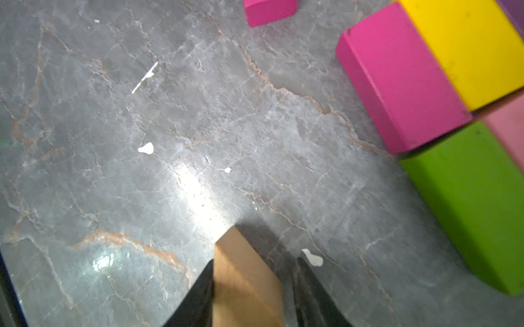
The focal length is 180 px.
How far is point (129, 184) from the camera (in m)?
0.12
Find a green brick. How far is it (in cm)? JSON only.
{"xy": [466, 177], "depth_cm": 7.5}
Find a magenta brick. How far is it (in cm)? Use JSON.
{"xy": [415, 107], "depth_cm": 8.0}
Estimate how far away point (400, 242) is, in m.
0.09
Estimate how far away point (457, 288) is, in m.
0.09
